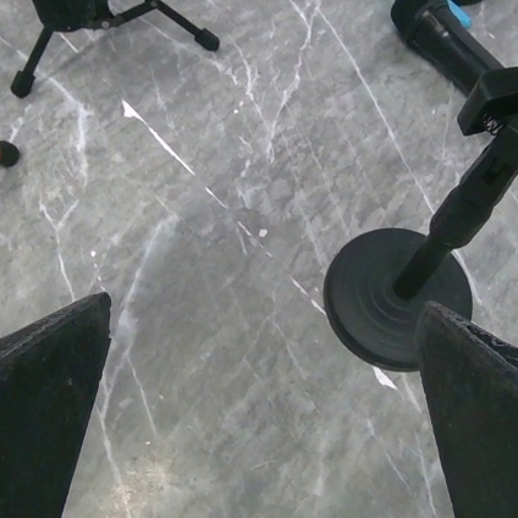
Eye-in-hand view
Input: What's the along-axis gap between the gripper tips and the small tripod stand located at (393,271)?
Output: About 152 millimeters, forward only.
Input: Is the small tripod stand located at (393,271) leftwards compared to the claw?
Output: No
